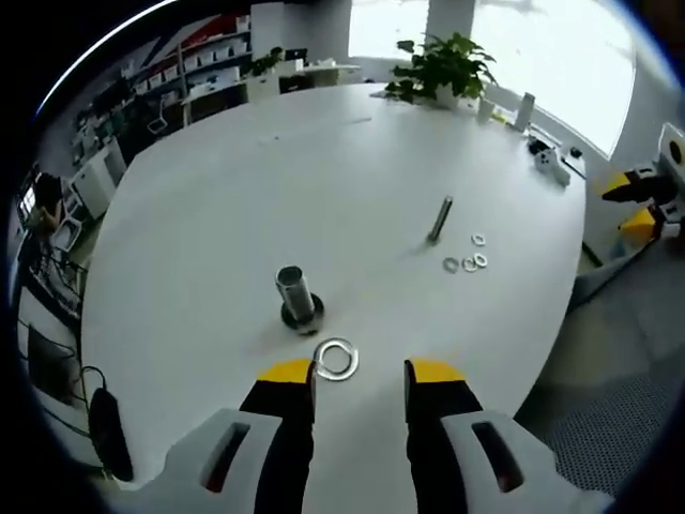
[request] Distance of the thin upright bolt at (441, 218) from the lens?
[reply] 22 centimetres.
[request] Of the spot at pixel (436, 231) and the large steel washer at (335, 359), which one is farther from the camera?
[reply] The spot at pixel (436, 231).
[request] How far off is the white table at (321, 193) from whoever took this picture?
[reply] 29 centimetres.
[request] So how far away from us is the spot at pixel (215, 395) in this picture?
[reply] 14 centimetres.
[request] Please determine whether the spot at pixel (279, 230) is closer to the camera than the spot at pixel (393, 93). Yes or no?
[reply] Yes.
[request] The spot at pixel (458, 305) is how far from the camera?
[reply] 20 centimetres.
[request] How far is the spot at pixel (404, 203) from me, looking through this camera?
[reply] 29 centimetres.
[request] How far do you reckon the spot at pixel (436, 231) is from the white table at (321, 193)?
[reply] 16 centimetres.
